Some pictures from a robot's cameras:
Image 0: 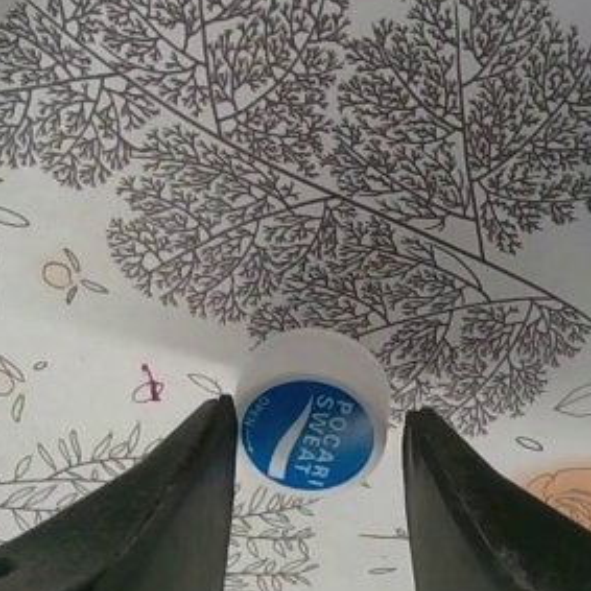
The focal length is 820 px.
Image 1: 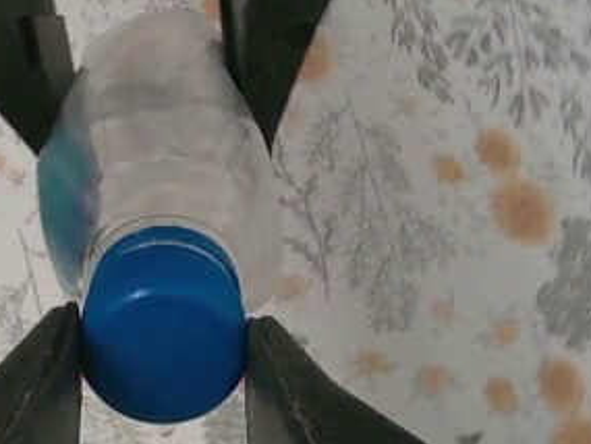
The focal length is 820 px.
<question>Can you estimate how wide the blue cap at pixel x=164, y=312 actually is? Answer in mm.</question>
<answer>28 mm.</answer>
